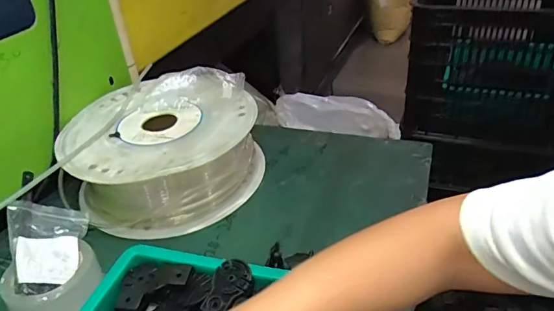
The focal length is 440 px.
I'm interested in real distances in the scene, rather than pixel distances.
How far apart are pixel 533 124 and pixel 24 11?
0.944 metres

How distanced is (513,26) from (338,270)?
65.3cm

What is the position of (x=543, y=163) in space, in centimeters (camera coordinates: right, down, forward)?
(55.2, 1.7, 91.2)

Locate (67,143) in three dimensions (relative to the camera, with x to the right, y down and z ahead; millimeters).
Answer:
(-312, -18, 655)

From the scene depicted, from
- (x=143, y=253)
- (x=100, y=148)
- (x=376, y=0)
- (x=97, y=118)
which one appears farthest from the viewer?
(x=376, y=0)

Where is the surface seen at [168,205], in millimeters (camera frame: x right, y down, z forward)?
(-160, 73, 651)

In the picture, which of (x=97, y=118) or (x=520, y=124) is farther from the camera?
(x=520, y=124)

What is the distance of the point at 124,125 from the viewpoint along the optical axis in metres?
0.686

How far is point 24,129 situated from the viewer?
649mm

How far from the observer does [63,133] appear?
0.675 meters

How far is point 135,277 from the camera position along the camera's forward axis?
1.554 feet

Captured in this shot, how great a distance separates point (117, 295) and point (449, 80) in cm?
77.0

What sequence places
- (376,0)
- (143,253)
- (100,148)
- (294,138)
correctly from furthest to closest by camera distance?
(376,0), (294,138), (100,148), (143,253)

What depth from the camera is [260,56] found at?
1.725 metres

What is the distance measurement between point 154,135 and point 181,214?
0.126 m

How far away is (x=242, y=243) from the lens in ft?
2.038

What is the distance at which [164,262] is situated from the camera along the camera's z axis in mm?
494

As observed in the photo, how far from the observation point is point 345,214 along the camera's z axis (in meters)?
0.651

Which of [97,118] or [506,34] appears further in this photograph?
[506,34]

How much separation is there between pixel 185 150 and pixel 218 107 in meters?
0.115

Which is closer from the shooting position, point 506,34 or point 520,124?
point 506,34

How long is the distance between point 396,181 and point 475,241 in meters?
0.357

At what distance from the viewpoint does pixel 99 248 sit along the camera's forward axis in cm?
62.9
